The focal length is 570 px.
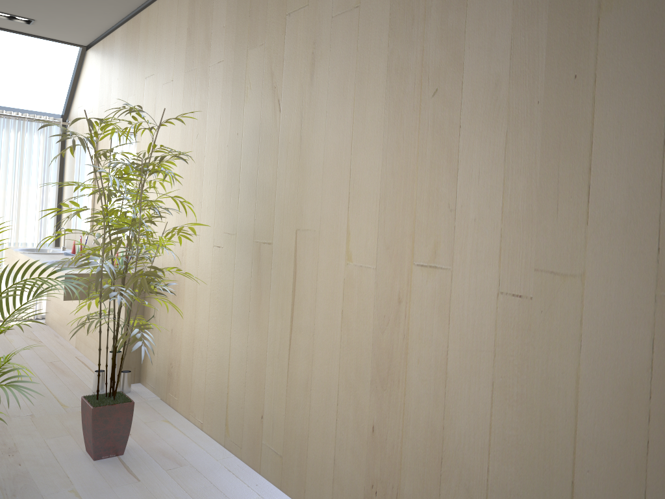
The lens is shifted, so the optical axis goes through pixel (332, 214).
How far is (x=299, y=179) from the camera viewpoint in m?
2.58

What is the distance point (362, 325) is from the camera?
219 centimetres

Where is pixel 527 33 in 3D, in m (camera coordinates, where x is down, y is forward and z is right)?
(-0.53, 1.68, 0.57)

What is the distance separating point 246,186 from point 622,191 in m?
1.92

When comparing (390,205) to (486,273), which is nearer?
(486,273)

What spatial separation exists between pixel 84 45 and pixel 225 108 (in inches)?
124

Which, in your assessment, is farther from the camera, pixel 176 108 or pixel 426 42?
pixel 176 108

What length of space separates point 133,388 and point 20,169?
10.0ft

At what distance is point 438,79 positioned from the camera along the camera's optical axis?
6.40ft

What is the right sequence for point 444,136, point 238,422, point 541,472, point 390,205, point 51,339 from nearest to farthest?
point 541,472, point 444,136, point 390,205, point 238,422, point 51,339

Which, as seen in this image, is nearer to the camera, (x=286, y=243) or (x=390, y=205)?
(x=390, y=205)

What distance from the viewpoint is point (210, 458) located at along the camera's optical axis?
9.39ft

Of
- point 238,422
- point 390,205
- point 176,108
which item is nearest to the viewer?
point 390,205

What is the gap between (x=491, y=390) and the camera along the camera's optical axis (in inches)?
67.7

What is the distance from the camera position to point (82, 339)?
4.75 m

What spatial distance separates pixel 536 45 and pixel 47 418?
10.5 ft

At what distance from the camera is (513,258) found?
168 cm

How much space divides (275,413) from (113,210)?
48.4 inches

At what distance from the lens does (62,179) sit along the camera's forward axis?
19.9ft

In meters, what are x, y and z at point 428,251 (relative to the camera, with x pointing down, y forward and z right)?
(0.12, 1.94, 0.33)

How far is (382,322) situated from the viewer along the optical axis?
2.11 metres

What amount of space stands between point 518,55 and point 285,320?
1.53 m

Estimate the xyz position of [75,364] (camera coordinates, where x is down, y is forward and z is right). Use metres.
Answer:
(1.14, 4.41, -1.97)
